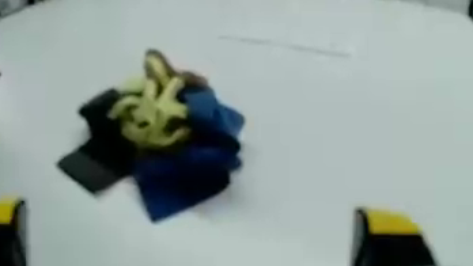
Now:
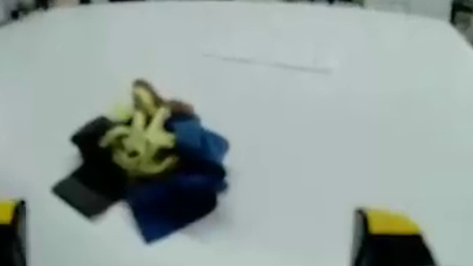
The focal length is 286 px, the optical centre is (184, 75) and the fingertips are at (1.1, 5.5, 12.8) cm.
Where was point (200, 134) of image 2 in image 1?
[213, 106]
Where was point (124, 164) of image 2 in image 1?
[133, 137]
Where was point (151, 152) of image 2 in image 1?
[162, 123]
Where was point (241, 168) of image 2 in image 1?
[256, 146]
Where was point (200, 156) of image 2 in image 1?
[213, 128]
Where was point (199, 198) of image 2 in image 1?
[210, 175]
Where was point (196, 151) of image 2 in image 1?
[209, 122]
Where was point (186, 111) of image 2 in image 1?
[200, 83]
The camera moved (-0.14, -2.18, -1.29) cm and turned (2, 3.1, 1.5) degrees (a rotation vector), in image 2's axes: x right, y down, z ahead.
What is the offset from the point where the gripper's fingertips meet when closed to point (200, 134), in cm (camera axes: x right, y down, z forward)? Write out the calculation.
In image 1: (213, 106)
Lens distortion: small
With the camera's turn undone = (213, 106) rotated by (-2, -3.1, -1.5) degrees = (198, 115)
Parallax in y = 115 − 134 = -19 px
Pixels from centre = 115 − 75 = 40 px
Depth = (focal length × move down − pixels from centre × move ahead) / parallax = (286 × (-2.18) − 40 × (-1.29)) / (-19) = (-623.48 − (-51.6)) / (-19) = -571.88 / (-19) = 30.1 cm
Right of the camera ≈ 1.7 cm
Down from the camera ≈ 6.4 cm
Offset = (right, down, depth) − fingertips = (1.7, 6.4, 30.1) − (1.1, 5.5, 12.8) = (0.6, 0.9, 17.3) cm
Is that point where the fingertips would close? no
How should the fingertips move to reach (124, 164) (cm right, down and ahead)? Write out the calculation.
In image 1: (133, 137)
Lens distortion: too large to triangulate
Depth by eye ≈ 29.7 cm
Right of the camera ≈ -6.6 cm
Down from the camera ≈ 9.8 cm
Offset = (right, down, depth) − fingertips = (-6.6, 9.8, 29.7) − (1.1, 5.5, 12.8) = (-7.7, 4.3, 16.9) cm
Is that point where the fingertips would close? no
